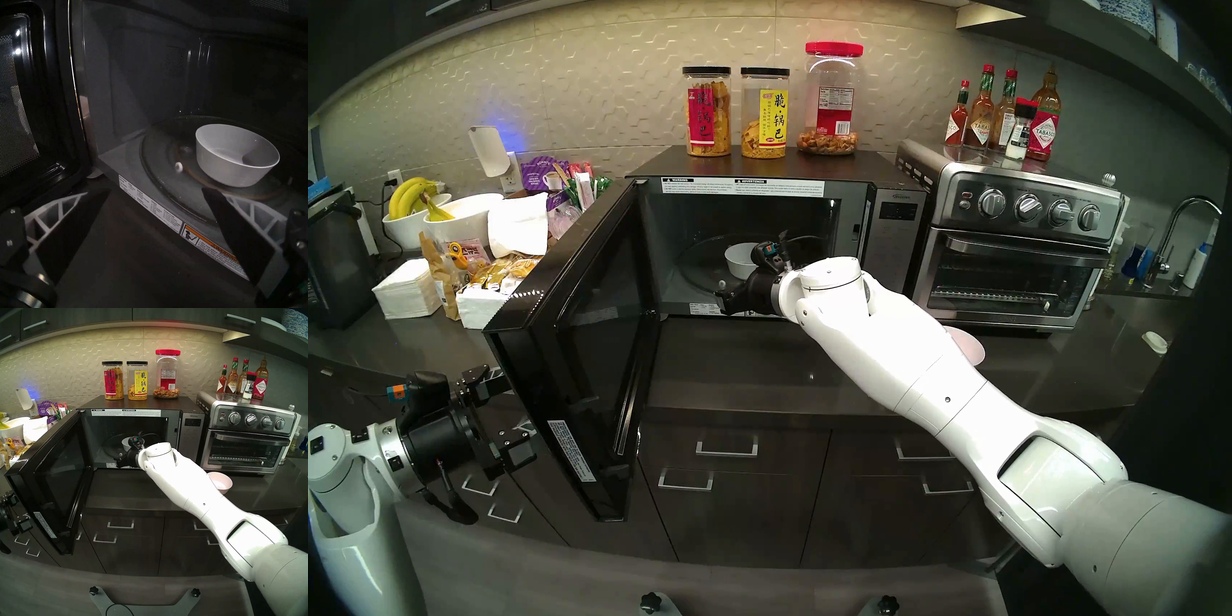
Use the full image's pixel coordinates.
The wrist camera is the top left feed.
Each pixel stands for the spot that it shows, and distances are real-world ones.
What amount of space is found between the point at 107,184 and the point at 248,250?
0.236m

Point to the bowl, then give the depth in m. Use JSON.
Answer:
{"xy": [236, 155], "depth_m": 0.254}

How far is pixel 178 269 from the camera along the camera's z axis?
16.3 centimetres

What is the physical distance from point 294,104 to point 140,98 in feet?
1.153

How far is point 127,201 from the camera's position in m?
0.239

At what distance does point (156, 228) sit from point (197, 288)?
89 millimetres

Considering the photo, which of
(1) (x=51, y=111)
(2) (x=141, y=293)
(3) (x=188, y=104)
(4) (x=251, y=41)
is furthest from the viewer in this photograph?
(3) (x=188, y=104)

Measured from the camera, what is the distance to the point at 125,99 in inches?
10.05

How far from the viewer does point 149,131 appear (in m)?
0.319

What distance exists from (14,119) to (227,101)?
17.65 inches

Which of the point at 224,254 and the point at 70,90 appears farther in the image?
the point at 70,90

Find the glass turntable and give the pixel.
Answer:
(165, 172)

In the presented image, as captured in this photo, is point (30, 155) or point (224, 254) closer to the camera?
point (224, 254)

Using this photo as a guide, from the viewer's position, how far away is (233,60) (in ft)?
1.107

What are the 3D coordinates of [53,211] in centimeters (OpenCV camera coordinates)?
(-5.1, 2.9, 7.1)

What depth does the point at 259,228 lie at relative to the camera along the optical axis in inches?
2.44

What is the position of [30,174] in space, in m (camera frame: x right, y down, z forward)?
(-0.162, 0.028, 0.181)

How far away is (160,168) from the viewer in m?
0.225

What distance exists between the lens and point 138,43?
0.224 m
